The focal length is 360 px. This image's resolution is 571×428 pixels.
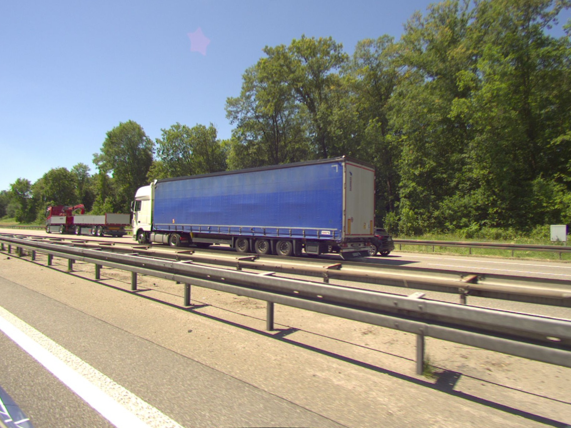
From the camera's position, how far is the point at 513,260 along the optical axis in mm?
18182

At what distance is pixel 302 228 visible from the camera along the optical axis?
48.2ft

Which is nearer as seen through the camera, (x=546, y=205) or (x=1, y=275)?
(x=1, y=275)

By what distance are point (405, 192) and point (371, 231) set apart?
1.89 m

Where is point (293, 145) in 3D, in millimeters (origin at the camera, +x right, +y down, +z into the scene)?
(1233, -10827, 58148)

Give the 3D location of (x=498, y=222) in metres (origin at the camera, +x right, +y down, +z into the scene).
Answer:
(18.94, 0.71, 32.27)

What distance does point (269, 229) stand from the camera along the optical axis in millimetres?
15712

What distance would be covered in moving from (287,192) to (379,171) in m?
4.22

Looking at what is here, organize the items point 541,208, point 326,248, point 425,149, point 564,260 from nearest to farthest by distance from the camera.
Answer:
point 326,248
point 564,260
point 541,208
point 425,149

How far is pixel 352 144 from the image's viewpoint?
132 feet

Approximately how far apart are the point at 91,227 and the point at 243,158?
89.2ft

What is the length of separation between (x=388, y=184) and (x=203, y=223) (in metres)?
10.2

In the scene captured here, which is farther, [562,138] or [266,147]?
[266,147]

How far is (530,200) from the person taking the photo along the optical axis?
3075 centimetres

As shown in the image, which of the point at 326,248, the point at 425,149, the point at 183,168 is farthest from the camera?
the point at 183,168

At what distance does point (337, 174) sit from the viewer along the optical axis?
44.8 ft

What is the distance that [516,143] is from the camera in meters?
39.3

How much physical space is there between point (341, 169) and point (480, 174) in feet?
81.0

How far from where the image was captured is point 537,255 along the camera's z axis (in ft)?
64.4

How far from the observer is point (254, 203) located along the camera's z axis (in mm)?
16403

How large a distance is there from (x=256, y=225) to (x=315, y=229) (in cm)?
320

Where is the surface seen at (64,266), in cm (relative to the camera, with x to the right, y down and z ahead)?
(-702, 164, 1113)

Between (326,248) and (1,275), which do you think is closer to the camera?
(1,275)
